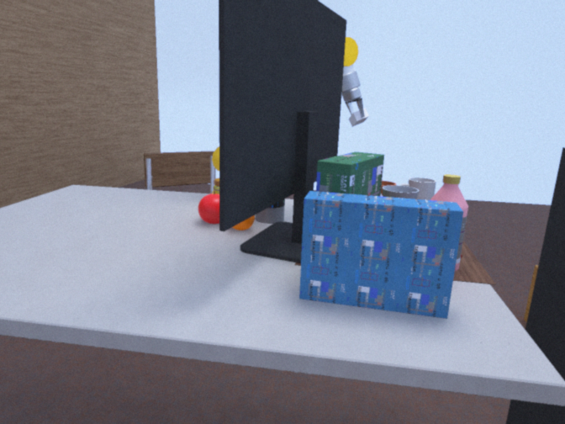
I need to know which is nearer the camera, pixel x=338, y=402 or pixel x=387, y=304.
pixel x=387, y=304
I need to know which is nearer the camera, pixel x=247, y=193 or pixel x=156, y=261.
pixel x=247, y=193
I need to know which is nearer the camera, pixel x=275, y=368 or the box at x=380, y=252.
pixel x=275, y=368
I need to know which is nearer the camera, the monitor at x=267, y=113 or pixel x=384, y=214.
pixel x=384, y=214
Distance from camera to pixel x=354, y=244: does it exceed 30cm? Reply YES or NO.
YES
